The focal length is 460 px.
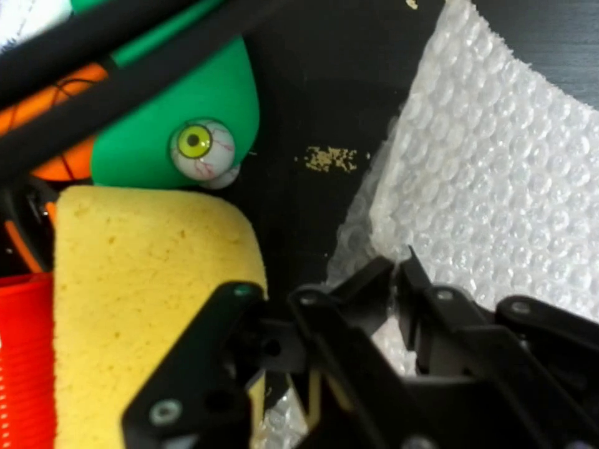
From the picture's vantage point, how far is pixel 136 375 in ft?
0.60

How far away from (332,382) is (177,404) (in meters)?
0.03

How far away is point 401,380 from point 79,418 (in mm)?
156

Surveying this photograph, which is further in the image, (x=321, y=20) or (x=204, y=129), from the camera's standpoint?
(x=321, y=20)

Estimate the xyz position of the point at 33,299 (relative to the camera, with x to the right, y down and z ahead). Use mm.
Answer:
(-132, 37, 228)

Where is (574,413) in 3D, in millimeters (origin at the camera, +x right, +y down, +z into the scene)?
(46, 31, 76)

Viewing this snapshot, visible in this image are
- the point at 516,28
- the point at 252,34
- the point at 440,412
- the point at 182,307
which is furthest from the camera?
the point at 252,34

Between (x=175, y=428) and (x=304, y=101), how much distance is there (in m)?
0.20

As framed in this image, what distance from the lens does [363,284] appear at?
13.8 cm

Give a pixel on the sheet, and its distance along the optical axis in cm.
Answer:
(536, 187), 19.1 cm

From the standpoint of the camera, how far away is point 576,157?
0.20 metres

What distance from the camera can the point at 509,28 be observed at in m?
0.23

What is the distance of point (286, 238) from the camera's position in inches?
10.03

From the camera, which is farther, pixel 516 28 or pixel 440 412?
pixel 516 28

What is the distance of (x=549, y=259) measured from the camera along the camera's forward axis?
0.652 ft

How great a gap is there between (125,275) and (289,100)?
12.9 cm

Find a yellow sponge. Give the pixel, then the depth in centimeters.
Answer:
[149,267], 18.2 centimeters

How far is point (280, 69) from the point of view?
251 millimetres

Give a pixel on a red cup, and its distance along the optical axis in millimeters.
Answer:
(0,362), 224 millimeters

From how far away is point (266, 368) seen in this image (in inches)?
3.90

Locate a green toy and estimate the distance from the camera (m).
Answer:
(180, 112), 0.200 m
